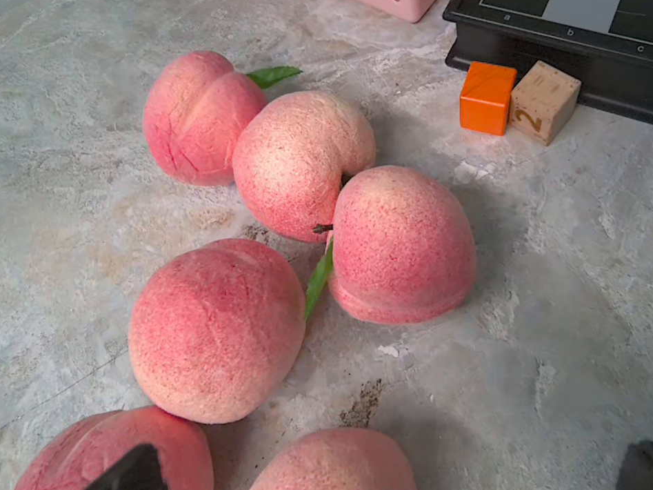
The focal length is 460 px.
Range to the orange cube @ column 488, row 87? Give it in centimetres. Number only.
28.1
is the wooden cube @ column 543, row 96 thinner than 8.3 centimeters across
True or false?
true
